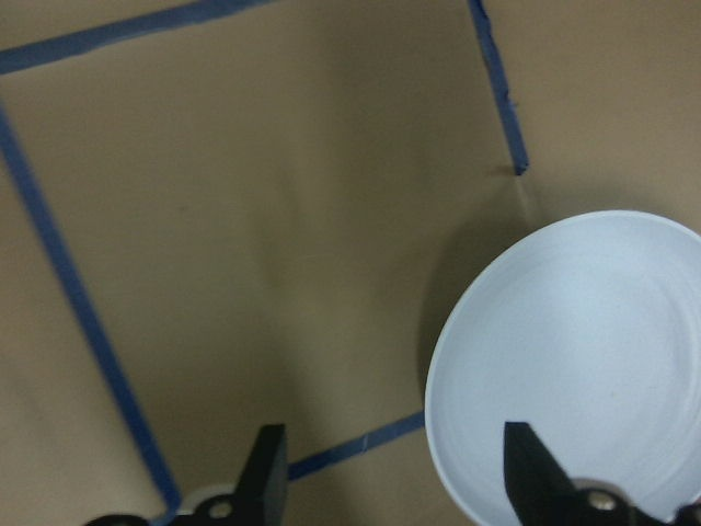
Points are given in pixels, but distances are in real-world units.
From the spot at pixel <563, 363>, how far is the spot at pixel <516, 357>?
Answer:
32 mm
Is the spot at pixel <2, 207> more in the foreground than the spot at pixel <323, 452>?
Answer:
yes
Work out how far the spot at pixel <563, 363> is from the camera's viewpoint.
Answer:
306 mm
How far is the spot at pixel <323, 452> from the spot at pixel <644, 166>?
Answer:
253 mm
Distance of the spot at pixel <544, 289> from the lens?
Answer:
299 mm
